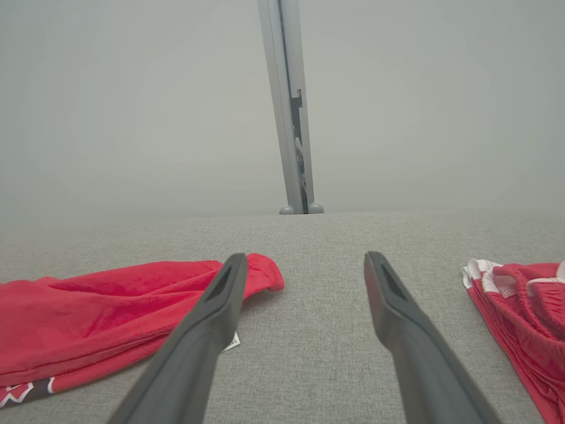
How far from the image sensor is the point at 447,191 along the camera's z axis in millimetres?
662

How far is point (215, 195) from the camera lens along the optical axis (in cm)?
76.3

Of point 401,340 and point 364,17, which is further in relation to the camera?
point 364,17

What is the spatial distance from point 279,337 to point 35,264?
0.372m

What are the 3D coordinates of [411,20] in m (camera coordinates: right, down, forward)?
(0.236, -0.352, 0.539)

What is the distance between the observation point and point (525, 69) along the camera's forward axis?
0.532 m

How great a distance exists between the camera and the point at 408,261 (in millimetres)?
296

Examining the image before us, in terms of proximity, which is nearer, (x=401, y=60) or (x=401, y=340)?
(x=401, y=340)

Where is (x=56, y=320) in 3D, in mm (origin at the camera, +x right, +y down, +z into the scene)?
(-180, 86, 230)

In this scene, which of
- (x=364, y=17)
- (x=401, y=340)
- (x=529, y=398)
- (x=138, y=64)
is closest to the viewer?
(x=401, y=340)

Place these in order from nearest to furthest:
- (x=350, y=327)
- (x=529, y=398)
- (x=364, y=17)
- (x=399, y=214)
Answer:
(x=529, y=398) < (x=350, y=327) < (x=399, y=214) < (x=364, y=17)

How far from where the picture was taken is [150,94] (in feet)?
2.224

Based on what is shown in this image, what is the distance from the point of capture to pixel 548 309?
18.1cm

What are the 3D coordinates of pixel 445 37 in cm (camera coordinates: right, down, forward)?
(30.4, -32.4, 53.9)

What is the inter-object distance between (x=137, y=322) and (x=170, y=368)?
0.645 ft

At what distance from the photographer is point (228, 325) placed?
82mm

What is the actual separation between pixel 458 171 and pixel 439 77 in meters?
0.207

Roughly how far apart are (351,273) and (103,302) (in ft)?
0.728

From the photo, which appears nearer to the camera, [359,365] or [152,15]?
[359,365]

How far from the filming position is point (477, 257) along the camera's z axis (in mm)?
290

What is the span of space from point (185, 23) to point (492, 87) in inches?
24.32

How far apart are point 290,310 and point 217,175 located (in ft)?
1.779

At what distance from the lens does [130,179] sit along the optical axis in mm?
781
